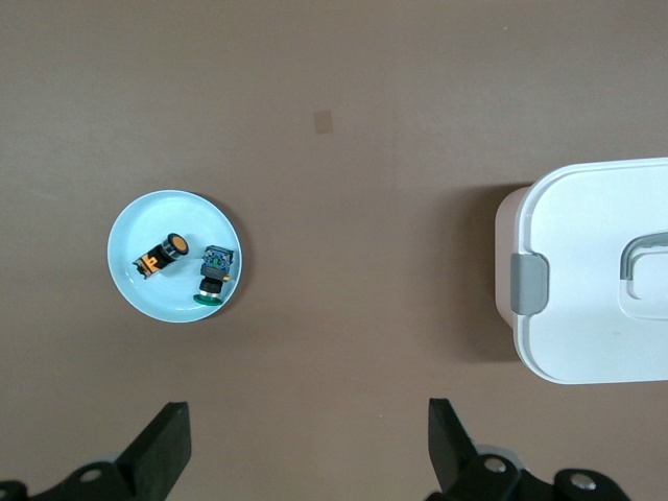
Input: how wide is the blue plate, more than 12 cm? Yes or no?
Output: Yes.
Input: Estimate the camera's range to the blue plate. I need it in centimetres.
Output: 55.8 cm.
